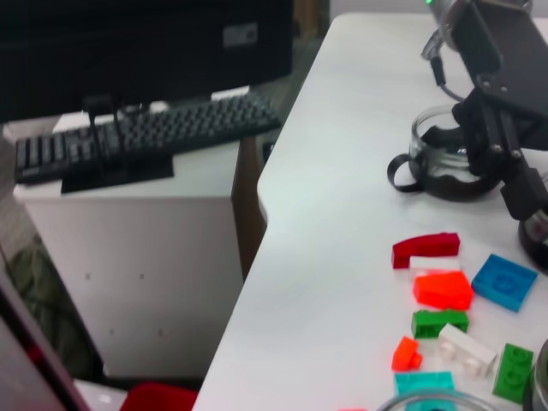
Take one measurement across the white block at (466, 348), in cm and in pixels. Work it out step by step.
Actual span ≈ 1.5 cm
Edges: (459, 361), (472, 338)
Span in the image = √((472 - 459)² + (361 - 338)²) = 26 px
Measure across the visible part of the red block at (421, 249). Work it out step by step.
Actual span ≈ 4.9 cm
Edges: (392, 257), (459, 240)
Span in the image = √((459 - 392)² + (257 - 240)²) = 69 px
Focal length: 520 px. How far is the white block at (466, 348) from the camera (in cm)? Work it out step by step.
Depth = focal length · actual span / span in the image = 520 · 1.5 / 26 = 30.0 cm
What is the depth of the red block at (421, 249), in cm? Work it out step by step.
Depth = focal length · actual span / span in the image = 520 · 4.9 / 69 = 36.9 cm
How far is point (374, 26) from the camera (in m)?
0.688
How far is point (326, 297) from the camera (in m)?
0.349
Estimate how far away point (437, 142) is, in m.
0.426
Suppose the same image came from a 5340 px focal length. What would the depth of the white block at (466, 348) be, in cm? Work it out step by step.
Depth = focal length · actual span / span in the image = 5340 · 1.5 / 26 = 308.1 cm
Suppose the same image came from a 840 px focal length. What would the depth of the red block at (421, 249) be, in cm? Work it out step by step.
Depth = focal length · actual span / span in the image = 840 · 4.9 / 69 = 59.7 cm
